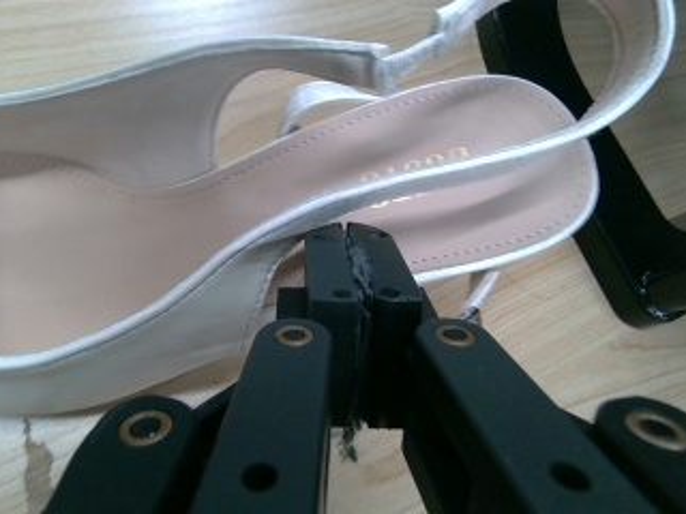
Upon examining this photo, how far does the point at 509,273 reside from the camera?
0.20 m

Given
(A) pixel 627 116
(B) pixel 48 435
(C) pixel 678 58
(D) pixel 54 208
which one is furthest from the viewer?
(C) pixel 678 58

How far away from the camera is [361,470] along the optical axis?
149mm

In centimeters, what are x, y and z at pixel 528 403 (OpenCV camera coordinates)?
(2.4, 1.9, 6.3)

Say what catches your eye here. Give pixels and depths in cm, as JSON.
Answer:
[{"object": "white slingback shoe", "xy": [110, 247], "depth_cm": 14.4}]

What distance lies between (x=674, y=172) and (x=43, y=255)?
28.8 centimetres

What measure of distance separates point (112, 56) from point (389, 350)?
0.506ft

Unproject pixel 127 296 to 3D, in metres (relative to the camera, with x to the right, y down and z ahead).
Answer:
(-0.068, 0.013, 0.141)

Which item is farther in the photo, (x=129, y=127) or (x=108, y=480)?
(x=129, y=127)

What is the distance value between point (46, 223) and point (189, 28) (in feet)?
0.32

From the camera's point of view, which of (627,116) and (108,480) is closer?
(108,480)

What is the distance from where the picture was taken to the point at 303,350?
0.235 feet

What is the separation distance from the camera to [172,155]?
0.495ft

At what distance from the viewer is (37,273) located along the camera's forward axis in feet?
0.44

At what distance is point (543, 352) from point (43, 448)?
0.17 metres

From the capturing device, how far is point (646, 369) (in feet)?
0.67

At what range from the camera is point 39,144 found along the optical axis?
0.448ft

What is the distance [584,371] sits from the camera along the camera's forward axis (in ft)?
0.63
